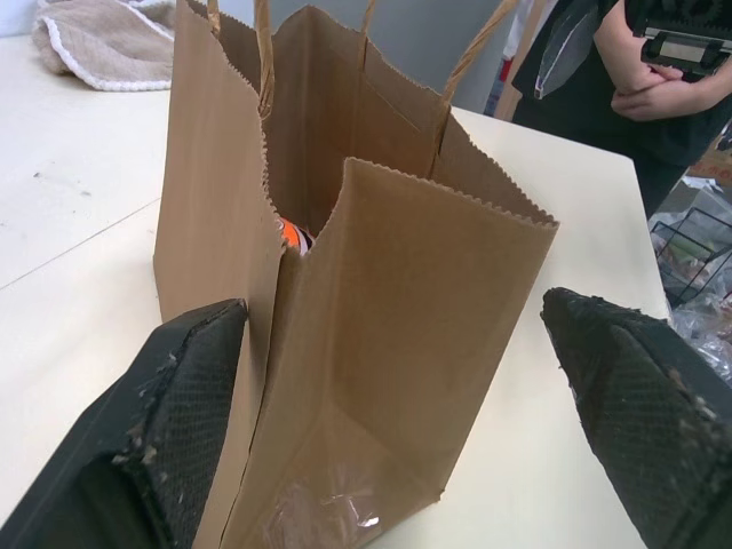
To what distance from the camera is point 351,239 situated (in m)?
0.113

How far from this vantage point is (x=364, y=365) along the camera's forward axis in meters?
0.145

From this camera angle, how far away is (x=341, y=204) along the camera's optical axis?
10.5cm

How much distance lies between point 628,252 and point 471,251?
0.379 metres

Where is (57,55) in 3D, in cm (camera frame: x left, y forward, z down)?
(32.8, 47.1, -23.6)

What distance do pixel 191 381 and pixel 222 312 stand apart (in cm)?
1.9

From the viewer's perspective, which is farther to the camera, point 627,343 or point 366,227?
point 366,227

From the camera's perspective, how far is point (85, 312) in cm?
24.8

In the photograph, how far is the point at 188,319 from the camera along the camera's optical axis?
0.266 feet

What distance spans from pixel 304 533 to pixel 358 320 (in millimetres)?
96

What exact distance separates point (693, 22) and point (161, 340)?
24.0cm

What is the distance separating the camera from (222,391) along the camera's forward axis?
8.2 centimetres

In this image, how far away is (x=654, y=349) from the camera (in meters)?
0.068

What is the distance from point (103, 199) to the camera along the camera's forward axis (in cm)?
32.7

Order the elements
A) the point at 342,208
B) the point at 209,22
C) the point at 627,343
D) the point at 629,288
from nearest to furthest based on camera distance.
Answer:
the point at 627,343
the point at 342,208
the point at 209,22
the point at 629,288

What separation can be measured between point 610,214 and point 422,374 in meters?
0.449

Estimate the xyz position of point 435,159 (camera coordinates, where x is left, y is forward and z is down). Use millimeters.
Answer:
(-22, 149, -39)

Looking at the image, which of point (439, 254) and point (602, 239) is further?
point (602, 239)

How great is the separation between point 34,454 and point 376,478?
0.143 meters

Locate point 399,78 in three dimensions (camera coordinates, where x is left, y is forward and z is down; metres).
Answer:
(-0.013, 0.181, -0.080)

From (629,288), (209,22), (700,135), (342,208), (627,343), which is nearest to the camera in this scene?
(627,343)

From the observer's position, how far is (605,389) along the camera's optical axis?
78 millimetres

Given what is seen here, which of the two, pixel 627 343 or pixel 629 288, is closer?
pixel 627 343
